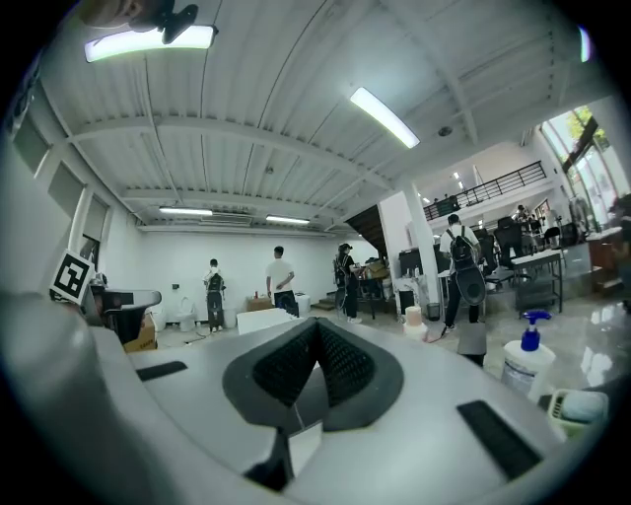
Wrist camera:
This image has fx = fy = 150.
[request] Is distance camera to pixel 339,140 smaller than 10 ft? Yes or no?
[reply] Yes.
[request] Report the point-to-point distance between pixel 231,180 and pixel 211,231. (in feet)
[reply] 7.2 ft.
[request] Can you estimate how far pixel 411,233 is from pixel 203,209 in feet?
[reply] 18.2 ft.
[request] depth of pixel 431,325
(in feet)
[reply] 6.6 ft.
[request] Judging by depth only, is pixel 211,231 nearer to the viewer than pixel 203,209? Yes or no?
[reply] No.
